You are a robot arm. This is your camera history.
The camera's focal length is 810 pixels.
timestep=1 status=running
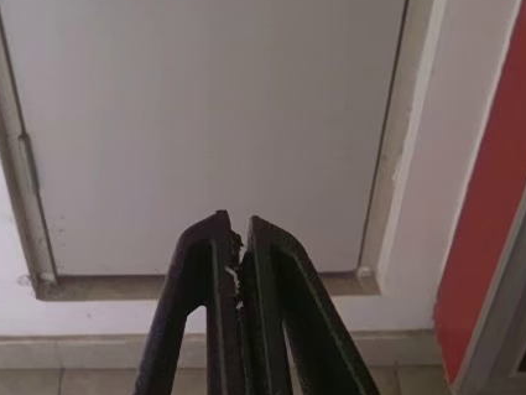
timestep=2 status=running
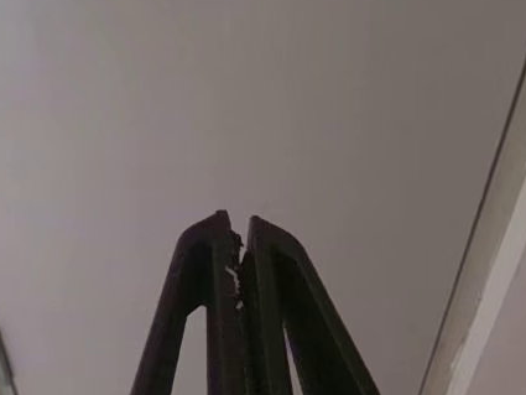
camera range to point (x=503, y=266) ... 32.1 in
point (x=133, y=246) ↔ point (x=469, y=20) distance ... 14.2 in
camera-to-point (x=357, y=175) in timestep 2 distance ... 29.3 in
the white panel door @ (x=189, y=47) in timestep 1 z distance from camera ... 40.7 in
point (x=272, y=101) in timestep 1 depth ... 43.3 in
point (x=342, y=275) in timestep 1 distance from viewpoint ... 52.9 in
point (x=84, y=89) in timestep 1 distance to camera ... 41.9 in
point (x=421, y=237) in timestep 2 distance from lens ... 31.8 in
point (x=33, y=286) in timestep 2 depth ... 32.1 in
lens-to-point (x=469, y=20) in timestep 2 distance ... 25.6 in
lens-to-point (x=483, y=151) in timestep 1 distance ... 43.4 in
